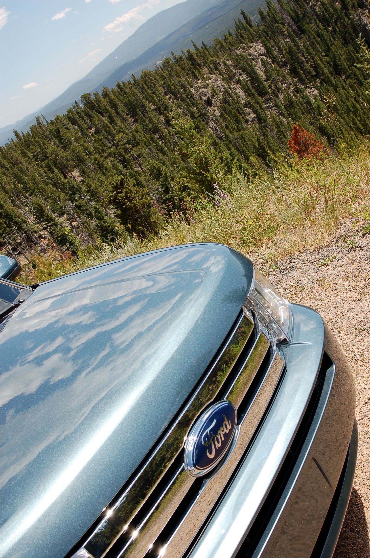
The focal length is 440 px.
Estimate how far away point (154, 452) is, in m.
0.940
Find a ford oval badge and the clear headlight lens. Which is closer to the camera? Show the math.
Ford oval badge: at (210, 438), depth ≈ 98.5 cm
Clear headlight lens: at (269, 307), depth ≈ 135.1 cm
Comparison: 98.5 < 135.1
Closer to the camera: ford oval badge
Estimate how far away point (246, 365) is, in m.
1.151
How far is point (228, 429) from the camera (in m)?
1.029
